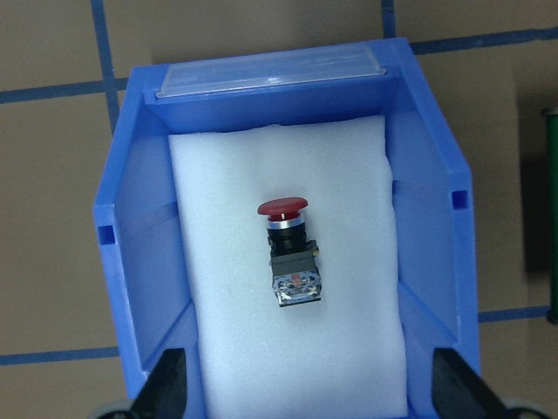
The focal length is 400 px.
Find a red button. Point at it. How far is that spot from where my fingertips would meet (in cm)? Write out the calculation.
Where the fingertips would meet: at (312, 356), depth ≈ 16.0 cm
Red button: at (283, 209), depth ≈ 28.8 cm
Ahead = object depth - fingertip depth = 28.8 - 16.0 = 12.8 cm
Right of the fingertips ≈ -1.1 cm
Down from the fingertips ≈ -5.9 cm
Total distance = √(ahead² + right² + down²) = √(12.8² + (-1.1)² + (-5.9)²) = 14.1 cm
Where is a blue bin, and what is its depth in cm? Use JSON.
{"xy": [363, 78], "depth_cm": 27.4}
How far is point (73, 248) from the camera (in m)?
0.36
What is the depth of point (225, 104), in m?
0.29
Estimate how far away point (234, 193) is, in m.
0.32
